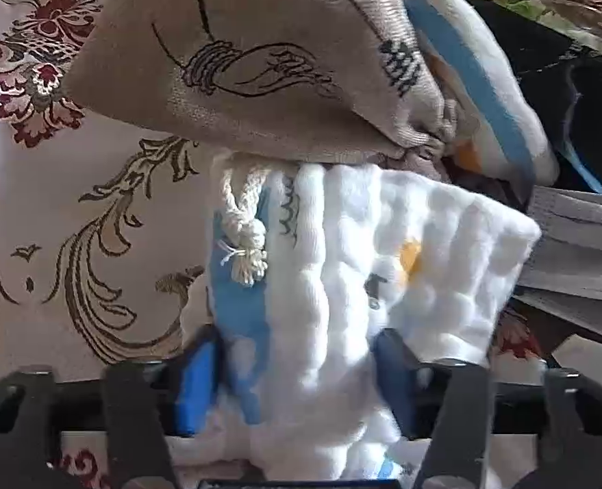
<question>What distance separates the surface at (525, 290) from the camera?
(1) 3.1 inches (2) 1.9 inches (3) 7.9 inches (4) 4.9 inches</question>
<answer>(3) 7.9 inches</answer>
<question>Compute the norm of the vector from the surface at (569, 215) to the surface at (105, 265).
(1) 28.2 inches (2) 11.8 inches (3) 7.7 inches (4) 18.2 inches</question>
<answer>(3) 7.7 inches</answer>
<question>What distance is the surface at (105, 265) from the camera at?
(1) 7.8 inches (2) 4.7 inches</question>
<answer>(1) 7.8 inches</answer>
<question>Please tell me whether the surface at (527, 333) or the surface at (56, 48) is farther from the camera.
(1) the surface at (527, 333) (2) the surface at (56, 48)</question>
<answer>(2) the surface at (56, 48)</answer>
